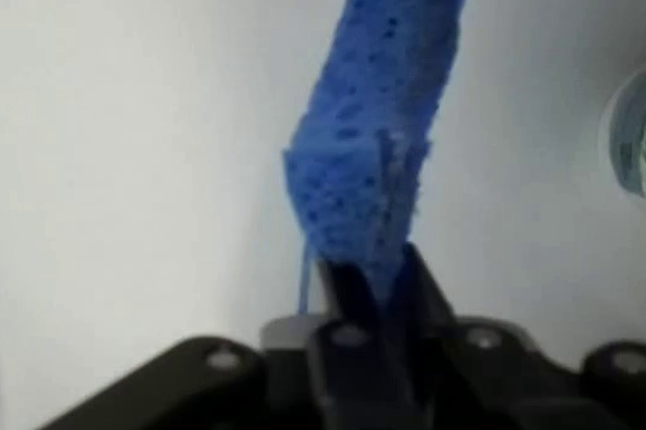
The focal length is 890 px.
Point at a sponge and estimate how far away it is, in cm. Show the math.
Pixel: (390, 68)
Edge pixels: (324, 63), (443, 93)
Apparent size = √((443 - 324)² + (93 - 63)²) = 123 px
Real size ≈ 2.2 cm
Depth = focal length · real size / apparent size = 890 · 2.2 / 123 = 15.9 cm
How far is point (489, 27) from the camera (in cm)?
30.7
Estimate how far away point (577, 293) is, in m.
0.37
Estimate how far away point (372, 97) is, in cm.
14.9
